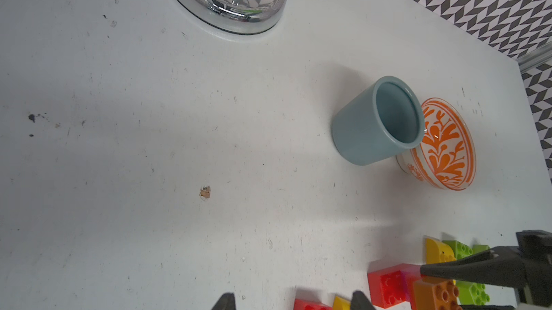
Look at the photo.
If you had to point to where the pink brick at pixel [410, 276] is, would you point left or right of centre?
right
If the gripper needs to retreat from the pink brick at pixel [410, 276], does it go left or right from the camera's viewpoint?
left
